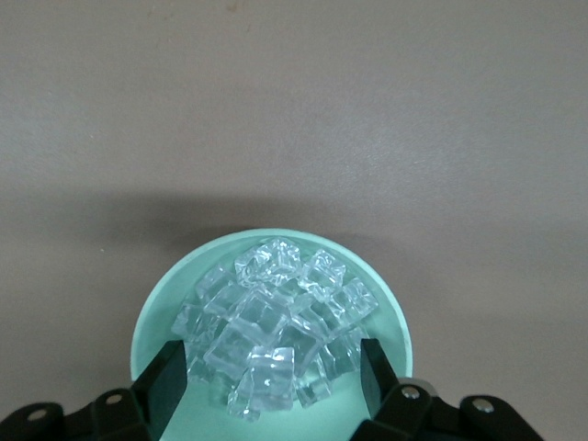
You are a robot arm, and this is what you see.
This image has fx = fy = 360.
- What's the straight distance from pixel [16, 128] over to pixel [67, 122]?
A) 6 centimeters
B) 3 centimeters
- B)
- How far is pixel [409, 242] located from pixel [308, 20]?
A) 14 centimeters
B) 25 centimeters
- A)
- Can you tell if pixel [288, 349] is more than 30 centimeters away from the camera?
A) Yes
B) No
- B)
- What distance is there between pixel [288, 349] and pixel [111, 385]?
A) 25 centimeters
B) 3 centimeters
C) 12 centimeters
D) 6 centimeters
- C)
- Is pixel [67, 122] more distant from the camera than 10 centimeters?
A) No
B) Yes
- B)
